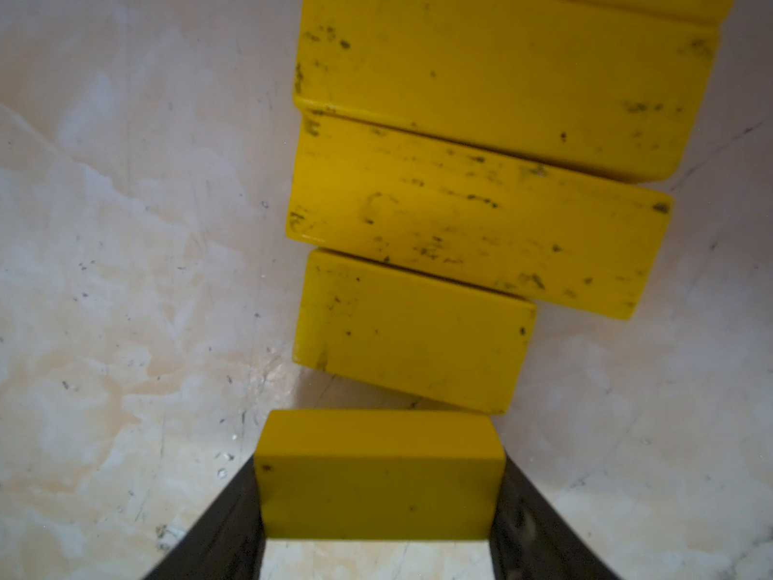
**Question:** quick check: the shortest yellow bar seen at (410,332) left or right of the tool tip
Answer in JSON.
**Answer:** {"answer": "right"}

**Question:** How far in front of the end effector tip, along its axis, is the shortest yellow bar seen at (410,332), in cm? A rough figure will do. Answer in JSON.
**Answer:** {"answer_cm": 1}

